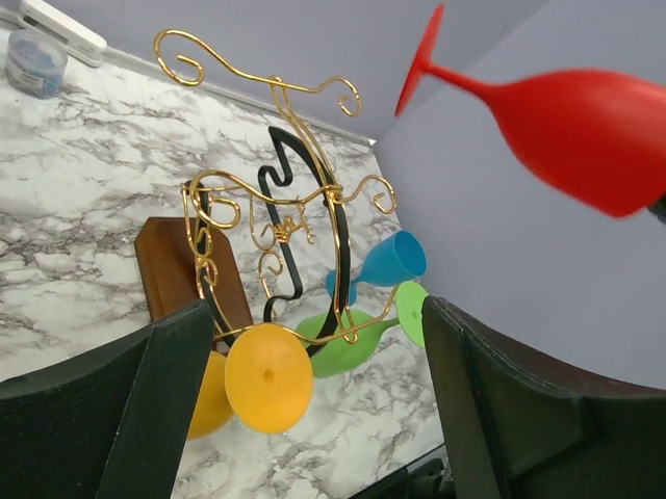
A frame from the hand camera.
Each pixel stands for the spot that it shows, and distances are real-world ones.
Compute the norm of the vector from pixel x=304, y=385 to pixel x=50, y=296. About 321 mm, straight-line.
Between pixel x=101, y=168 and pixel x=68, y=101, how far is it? I get 107 mm.
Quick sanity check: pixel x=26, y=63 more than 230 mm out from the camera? yes
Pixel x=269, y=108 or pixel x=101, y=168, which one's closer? Pixel x=101, y=168, by the look of it.
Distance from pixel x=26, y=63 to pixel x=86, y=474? The distance is about 594 mm.
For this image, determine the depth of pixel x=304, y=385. 305 mm.
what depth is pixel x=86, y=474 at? It's about 72 mm away.
